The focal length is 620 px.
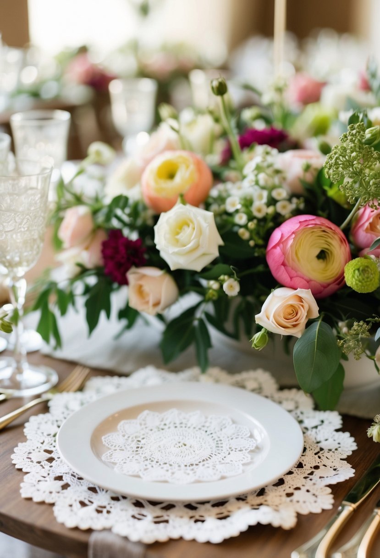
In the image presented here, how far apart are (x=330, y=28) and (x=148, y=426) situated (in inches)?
250

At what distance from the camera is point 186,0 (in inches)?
214

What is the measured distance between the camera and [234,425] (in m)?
0.69

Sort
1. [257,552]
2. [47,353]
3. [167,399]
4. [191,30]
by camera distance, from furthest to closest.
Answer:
[191,30], [47,353], [167,399], [257,552]

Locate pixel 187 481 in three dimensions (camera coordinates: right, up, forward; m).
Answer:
(0.00, -0.19, 0.59)

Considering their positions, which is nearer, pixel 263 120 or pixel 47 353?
pixel 47 353

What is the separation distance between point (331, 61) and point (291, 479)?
8.34 feet

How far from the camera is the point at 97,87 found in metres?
2.92

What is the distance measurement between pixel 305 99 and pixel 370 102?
2.00 ft

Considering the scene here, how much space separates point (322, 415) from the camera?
731 millimetres

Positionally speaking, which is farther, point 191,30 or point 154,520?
point 191,30

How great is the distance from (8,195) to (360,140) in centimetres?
39

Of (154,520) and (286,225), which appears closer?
(154,520)

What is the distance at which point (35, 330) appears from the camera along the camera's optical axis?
2.97 feet

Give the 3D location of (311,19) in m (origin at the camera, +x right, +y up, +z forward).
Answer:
(1.24, 2.65, 6.36)

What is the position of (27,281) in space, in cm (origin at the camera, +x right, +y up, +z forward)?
(-30, 0, 115)

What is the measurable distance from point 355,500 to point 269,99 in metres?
0.86

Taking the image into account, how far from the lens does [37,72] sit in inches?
105

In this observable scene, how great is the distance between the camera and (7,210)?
724 millimetres

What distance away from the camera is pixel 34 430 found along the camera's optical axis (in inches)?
27.5

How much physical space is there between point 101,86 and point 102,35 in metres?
1.85

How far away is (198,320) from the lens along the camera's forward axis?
84cm

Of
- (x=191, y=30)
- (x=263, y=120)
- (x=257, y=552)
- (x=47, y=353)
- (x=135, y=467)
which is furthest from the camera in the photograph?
(x=191, y=30)
